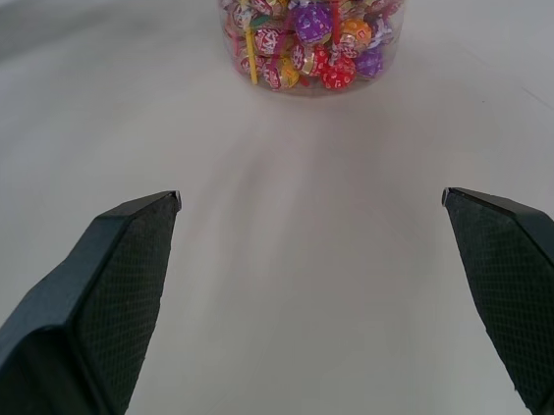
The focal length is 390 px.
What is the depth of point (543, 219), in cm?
7.3
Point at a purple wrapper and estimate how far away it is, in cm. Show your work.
Position in the image: (313, 18)
Edges: (294, 24), (332, 24)
Size in pixels = 332 - 294 = 38 px
Physical size ≈ 2.4 cm
Distance from the camera = focal length · physical size / size in pixels = 390 · 2.4 / 38 = 24.6 cm
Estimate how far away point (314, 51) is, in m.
0.254
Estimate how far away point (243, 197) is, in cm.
21.6
